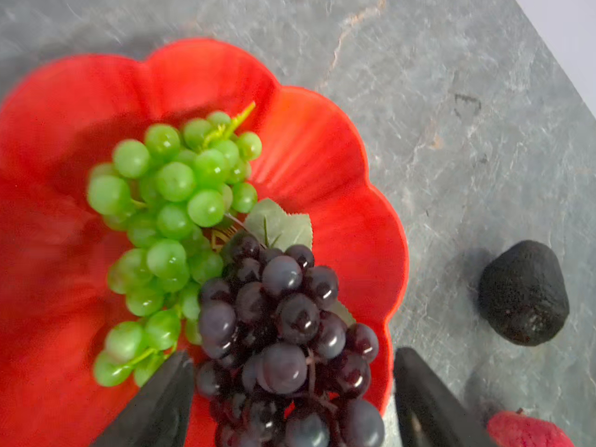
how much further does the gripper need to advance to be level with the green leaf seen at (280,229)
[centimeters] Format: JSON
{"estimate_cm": 9.8}
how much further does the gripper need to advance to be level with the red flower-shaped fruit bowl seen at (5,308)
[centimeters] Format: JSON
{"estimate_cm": 5.1}
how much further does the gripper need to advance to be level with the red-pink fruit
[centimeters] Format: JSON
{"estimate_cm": 5.7}
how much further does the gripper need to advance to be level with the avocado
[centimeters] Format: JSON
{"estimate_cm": 12.2}
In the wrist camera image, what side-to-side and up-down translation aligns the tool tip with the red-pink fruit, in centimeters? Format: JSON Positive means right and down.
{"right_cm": 17.6, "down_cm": 15.6}
